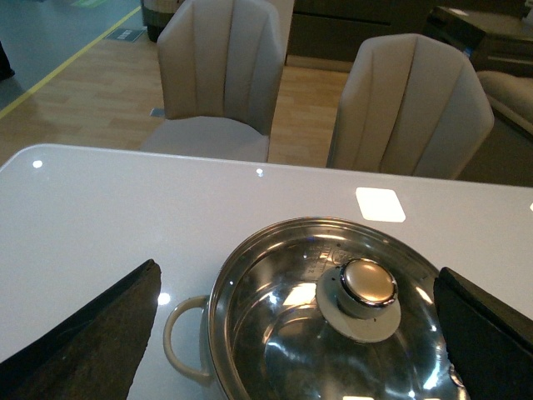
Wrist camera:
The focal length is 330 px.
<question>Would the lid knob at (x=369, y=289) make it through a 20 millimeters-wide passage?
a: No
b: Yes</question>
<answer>a</answer>
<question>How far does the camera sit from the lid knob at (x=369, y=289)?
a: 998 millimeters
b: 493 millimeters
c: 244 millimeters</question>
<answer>c</answer>
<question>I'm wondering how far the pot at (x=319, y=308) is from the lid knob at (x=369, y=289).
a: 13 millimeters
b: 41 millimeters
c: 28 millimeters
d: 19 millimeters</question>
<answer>b</answer>
